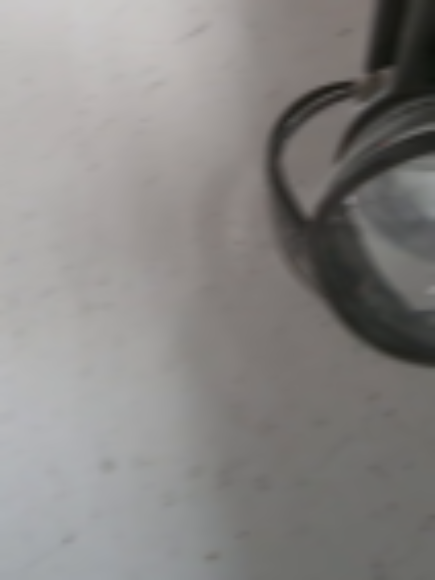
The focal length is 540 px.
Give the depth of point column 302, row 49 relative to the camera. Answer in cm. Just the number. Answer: 20.6
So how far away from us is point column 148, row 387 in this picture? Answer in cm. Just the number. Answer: 20.6
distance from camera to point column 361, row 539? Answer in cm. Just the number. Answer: 18.7
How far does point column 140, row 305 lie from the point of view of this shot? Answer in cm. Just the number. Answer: 21.0
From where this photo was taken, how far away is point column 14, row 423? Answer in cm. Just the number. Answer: 21.5
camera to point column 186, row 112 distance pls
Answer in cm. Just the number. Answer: 21.5
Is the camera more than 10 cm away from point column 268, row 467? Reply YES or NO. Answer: YES
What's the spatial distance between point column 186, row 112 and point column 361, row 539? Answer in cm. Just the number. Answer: 15.5
